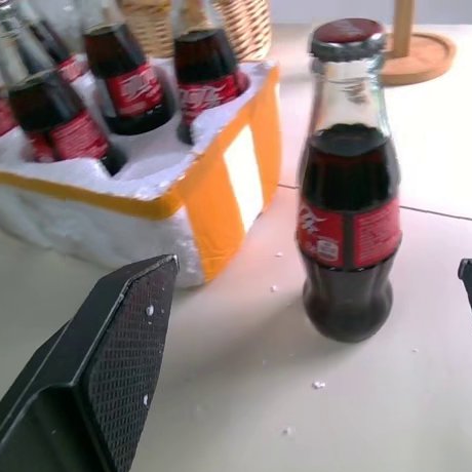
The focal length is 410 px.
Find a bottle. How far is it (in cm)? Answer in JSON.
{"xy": [348, 221], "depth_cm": 18.3}
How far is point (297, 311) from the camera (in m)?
0.273
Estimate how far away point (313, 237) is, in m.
0.198
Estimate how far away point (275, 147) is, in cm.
32.9
